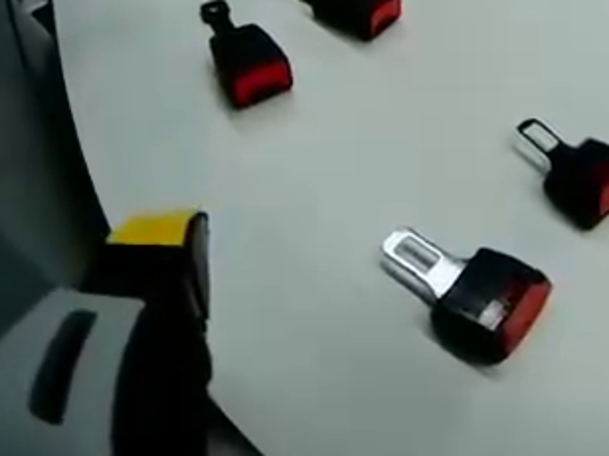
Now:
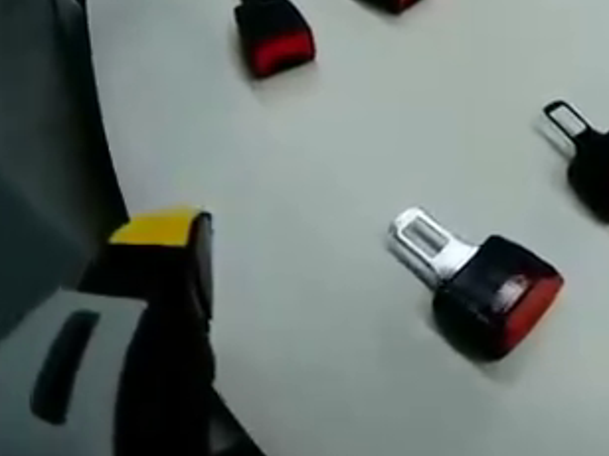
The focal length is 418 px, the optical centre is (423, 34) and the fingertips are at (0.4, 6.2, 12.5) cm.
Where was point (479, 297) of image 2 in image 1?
[475, 306]
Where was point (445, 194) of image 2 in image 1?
[428, 213]
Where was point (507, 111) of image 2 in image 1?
[479, 131]
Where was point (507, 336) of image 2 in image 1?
[505, 340]
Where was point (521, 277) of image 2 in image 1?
[514, 284]
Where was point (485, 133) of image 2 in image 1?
[462, 152]
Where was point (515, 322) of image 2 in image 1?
[512, 327]
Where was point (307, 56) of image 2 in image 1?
[284, 85]
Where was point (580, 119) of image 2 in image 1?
[552, 135]
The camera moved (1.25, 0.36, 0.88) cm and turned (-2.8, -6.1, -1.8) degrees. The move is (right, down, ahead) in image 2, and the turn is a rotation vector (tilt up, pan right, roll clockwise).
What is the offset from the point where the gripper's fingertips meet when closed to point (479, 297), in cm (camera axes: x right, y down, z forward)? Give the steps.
Match in image 1: (475, 306)
Lens distortion: large, but it has little effect on this depth
With the camera's turn undone = (475, 306) rotated by (2.8, 6.1, 1.8) degrees = (510, 284)
Shift in x = 510 - 479 = 31 px
Pixels from centre = 510 - 423 = 87 px
Depth = (focal length * move right - pixels from centre * move ahead) / shift = (418 * 1.25 - 87 * 0.88) / 31 = (522.5 - 76.56) / 31 = 445.94 / 31 = 14.4 cm
Right of the camera: about 2.3 cm
Down from the camera: about 10.7 cm
From the fingertips = (right, down, depth) - fingertips = (2.3, 10.7, 14.4) - (0.4, 6.2, 12.5) = (1.9, 4.5, 1.9) cm
If I closed now, would that point be between the fingertips? no
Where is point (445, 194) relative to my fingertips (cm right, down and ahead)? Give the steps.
Match in image 1: (428, 213)
Lens distortion: small
With the camera's turn undone = (428, 213) rotated by (2.8, 6.1, 1.8) degrees = (467, 191)
Shift in x = 467 - 445 = 22 px
Pixels from centre = 467 - 423 = 44 px
Depth = (focal length * move right - pixels from centre * move ahead) / shift = (418 * 1.25 - 44 * 0.88) / 22 = (522.5 - 38.72) / 22 = 483.78 / 22 = 22.0 cm
Right of the camera: about 1.2 cm
Down from the camera: about 8.9 cm
From the fingertips = (right, down, depth) - fingertips = (1.2, 8.9, 22.0) - (0.4, 6.2, 12.5) = (0.8, 2.7, 9.5) cm
If I closed now, would that point be between the fingertips? no
